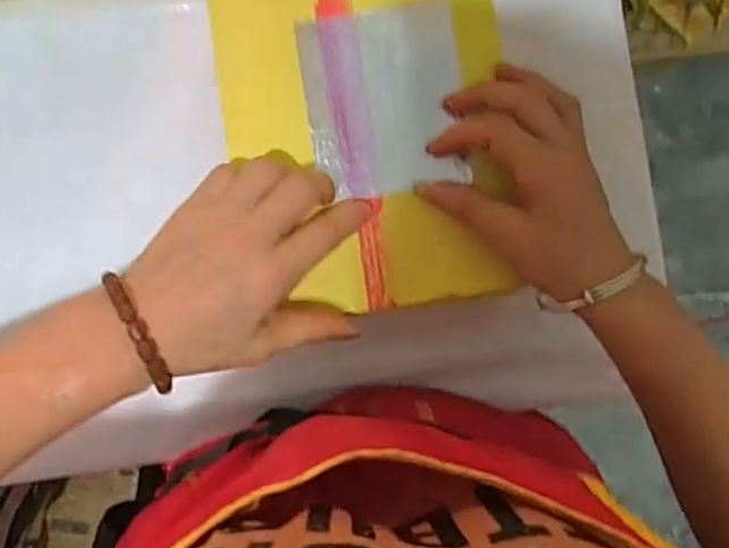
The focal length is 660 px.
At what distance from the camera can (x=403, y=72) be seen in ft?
1.194

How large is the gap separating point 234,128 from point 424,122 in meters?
0.105

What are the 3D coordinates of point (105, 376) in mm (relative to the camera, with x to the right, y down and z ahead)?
(-114, 45, 287)

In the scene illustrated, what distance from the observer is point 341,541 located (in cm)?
18.4

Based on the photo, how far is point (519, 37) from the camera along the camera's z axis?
0.452 meters

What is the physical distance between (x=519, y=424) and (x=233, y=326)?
194 millimetres

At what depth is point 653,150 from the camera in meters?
1.341

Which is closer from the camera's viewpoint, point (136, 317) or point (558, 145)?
point (136, 317)

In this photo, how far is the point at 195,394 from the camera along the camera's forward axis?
41.7cm

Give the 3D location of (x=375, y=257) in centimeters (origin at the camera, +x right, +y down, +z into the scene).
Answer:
(0.6, -1.0, 36.1)

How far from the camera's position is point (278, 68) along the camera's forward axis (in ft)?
1.183

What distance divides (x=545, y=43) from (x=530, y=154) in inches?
6.47

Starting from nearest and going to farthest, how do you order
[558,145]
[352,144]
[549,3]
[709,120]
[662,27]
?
[558,145] < [352,144] < [549,3] < [662,27] < [709,120]

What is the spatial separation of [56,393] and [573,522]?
0.687 feet

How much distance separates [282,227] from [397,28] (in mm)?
139

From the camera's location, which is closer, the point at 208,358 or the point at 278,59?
the point at 208,358

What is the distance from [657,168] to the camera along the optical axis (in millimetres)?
1357

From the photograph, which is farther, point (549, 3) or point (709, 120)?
point (709, 120)

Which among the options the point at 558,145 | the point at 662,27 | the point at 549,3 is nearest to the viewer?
the point at 558,145

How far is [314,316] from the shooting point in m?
0.339

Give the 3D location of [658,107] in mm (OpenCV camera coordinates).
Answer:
(635, -362, 1443)

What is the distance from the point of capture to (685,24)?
1228mm

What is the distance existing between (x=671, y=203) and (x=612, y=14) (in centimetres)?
106.2
